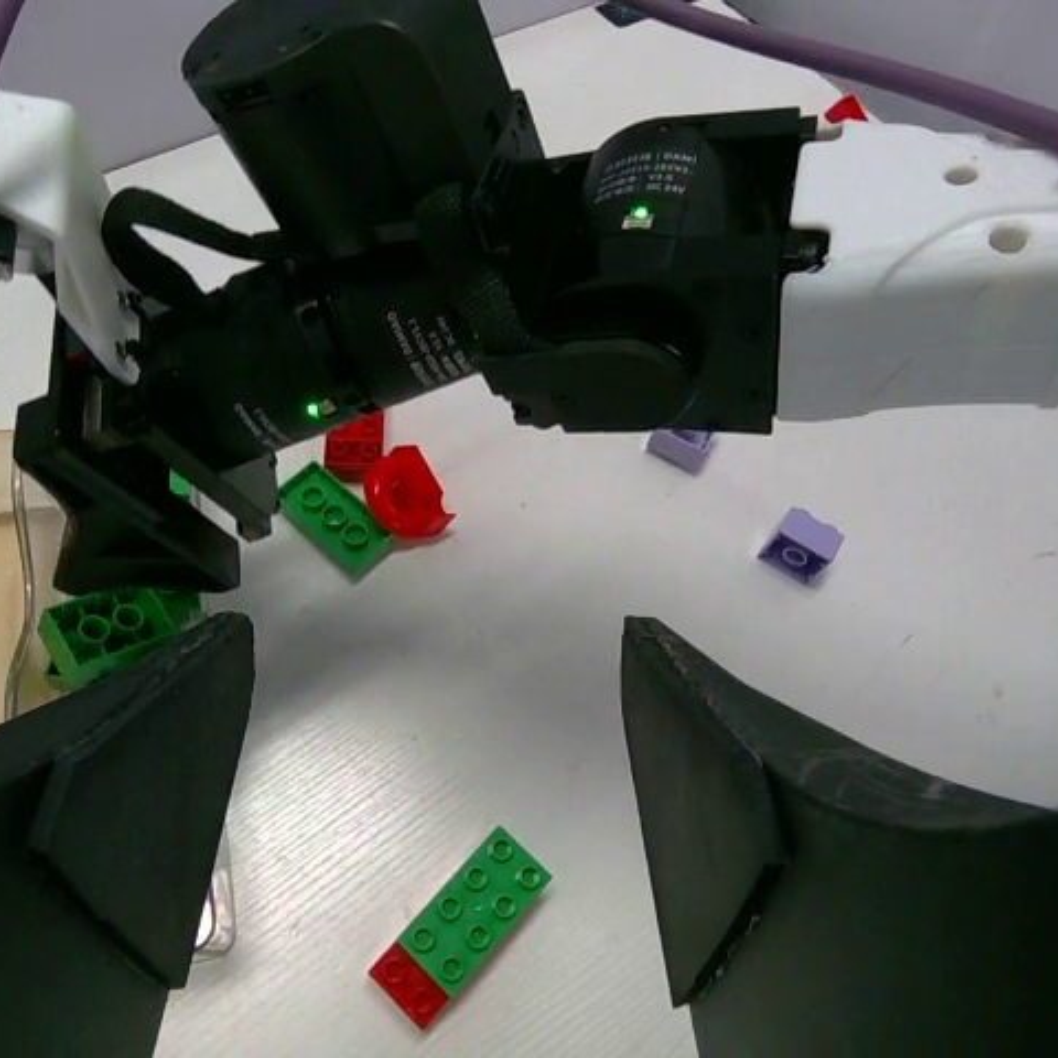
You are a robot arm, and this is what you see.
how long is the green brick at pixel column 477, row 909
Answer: 62 mm
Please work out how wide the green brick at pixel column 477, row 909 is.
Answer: 31 mm
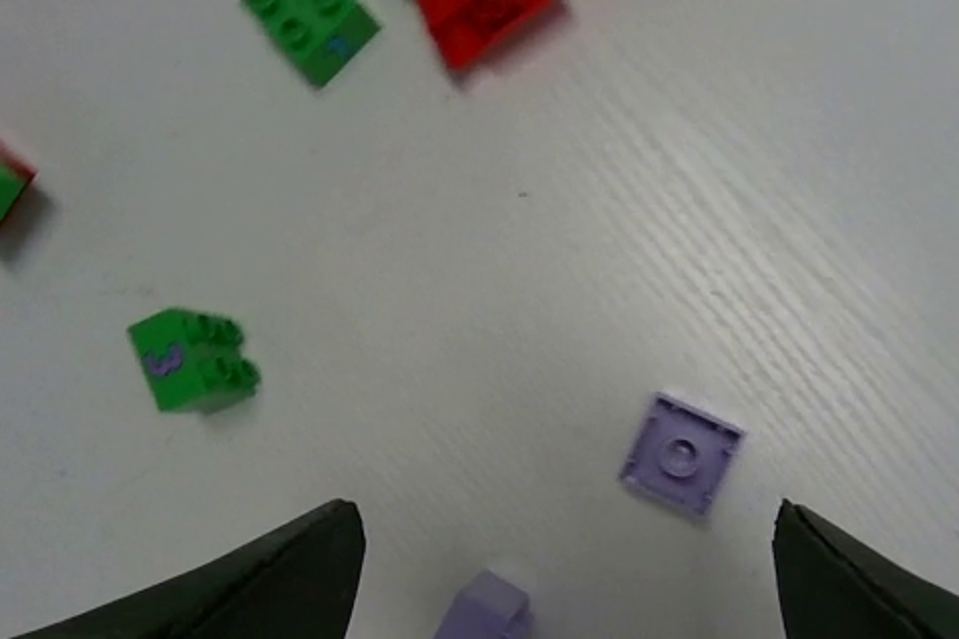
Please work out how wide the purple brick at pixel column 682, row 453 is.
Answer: 30 mm
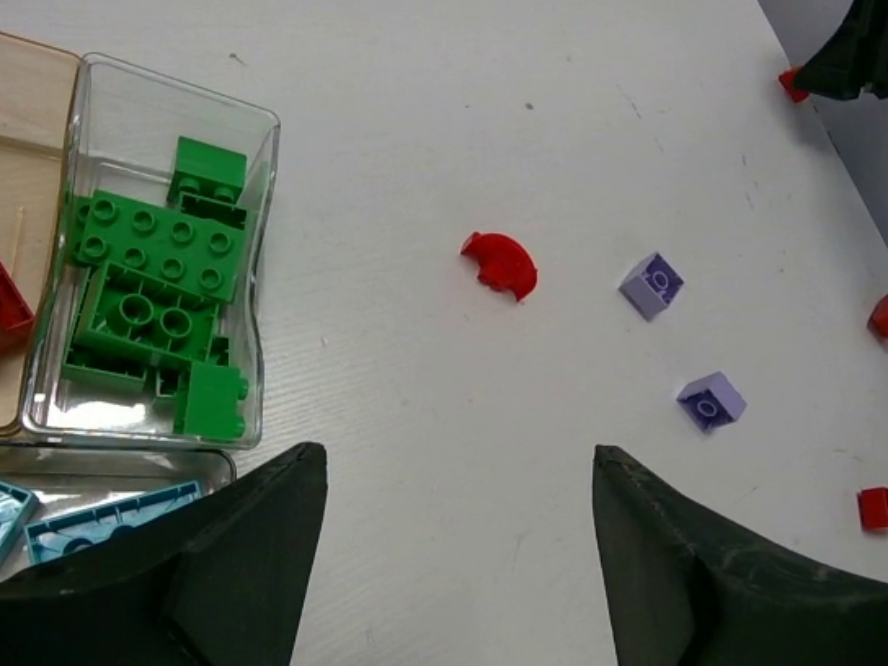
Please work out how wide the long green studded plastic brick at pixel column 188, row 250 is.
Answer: 30 mm
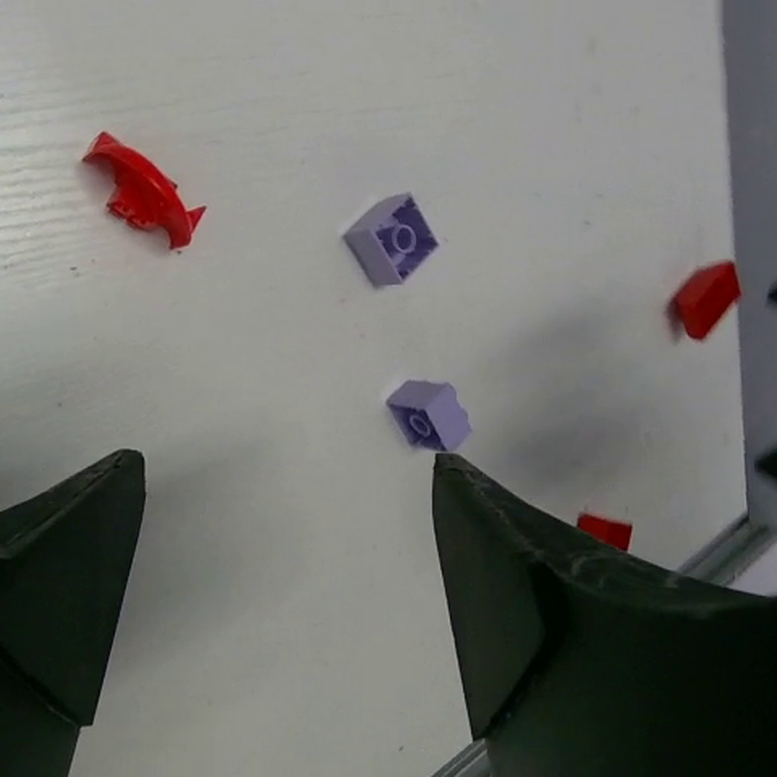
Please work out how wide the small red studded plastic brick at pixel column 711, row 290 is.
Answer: 37 mm
